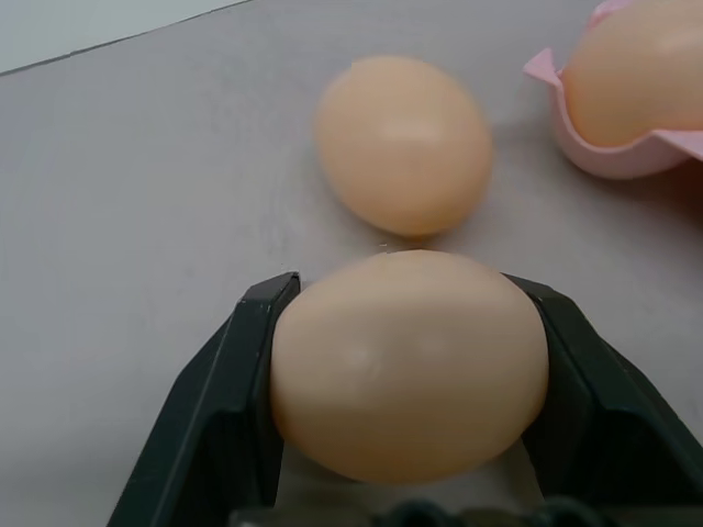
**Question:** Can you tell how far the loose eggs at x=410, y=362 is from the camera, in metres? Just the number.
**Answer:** 0.062

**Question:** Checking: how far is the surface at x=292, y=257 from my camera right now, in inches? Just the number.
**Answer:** 4.2

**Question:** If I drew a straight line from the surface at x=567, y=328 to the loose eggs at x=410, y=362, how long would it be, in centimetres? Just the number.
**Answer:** 3.0

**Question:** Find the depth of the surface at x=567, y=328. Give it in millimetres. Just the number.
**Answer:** 72

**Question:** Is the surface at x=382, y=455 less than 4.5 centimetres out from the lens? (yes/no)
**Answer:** No

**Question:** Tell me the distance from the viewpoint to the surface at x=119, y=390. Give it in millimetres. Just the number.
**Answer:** 87

